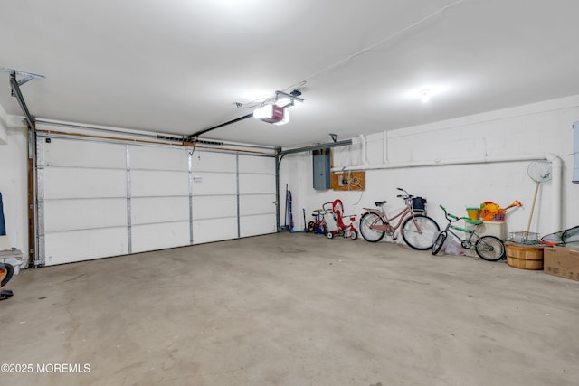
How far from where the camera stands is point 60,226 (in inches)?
185

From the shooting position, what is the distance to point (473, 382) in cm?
164

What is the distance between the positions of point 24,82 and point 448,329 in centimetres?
497

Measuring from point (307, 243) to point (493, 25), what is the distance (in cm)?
486

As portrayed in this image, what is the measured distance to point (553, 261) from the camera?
11.8 ft

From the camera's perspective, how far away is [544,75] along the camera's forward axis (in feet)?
10.1

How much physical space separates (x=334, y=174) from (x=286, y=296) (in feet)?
15.1

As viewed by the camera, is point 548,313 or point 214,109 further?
point 214,109

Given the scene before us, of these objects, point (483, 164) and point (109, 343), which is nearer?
point (109, 343)

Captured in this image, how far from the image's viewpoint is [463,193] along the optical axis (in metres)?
4.95

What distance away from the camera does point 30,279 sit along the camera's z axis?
12.5ft

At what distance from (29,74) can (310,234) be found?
6.10 m

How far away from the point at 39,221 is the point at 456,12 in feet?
20.7

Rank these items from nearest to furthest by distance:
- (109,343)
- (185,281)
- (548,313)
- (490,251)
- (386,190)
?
(109,343) < (548,313) < (185,281) < (490,251) < (386,190)

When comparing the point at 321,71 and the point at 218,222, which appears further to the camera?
the point at 218,222

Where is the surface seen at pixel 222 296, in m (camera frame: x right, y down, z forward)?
(-0.77, 1.19, 3.03)

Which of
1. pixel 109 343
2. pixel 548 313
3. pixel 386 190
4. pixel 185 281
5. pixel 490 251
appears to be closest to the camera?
pixel 109 343

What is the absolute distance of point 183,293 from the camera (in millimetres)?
3166

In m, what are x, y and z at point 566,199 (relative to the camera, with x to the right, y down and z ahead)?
(4.10, 0.09, 3.93)

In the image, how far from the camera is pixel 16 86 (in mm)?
2879

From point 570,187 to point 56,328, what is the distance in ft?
21.5

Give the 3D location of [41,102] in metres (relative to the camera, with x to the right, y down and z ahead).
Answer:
(-3.48, -1.27, 3.72)

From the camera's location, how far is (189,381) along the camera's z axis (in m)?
1.69
